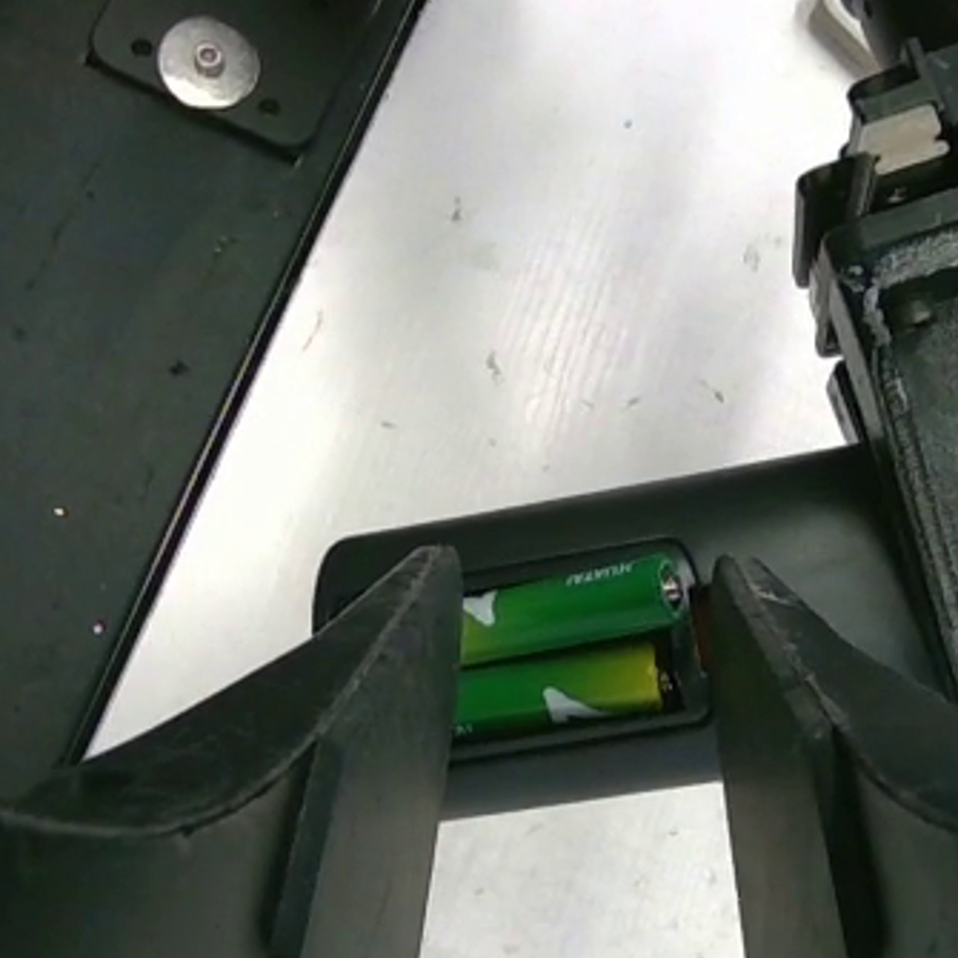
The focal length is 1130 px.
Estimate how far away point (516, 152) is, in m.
0.378
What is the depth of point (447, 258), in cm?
36.4
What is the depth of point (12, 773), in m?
0.300
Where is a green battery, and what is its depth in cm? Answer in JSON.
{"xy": [624, 599], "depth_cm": 15.8}
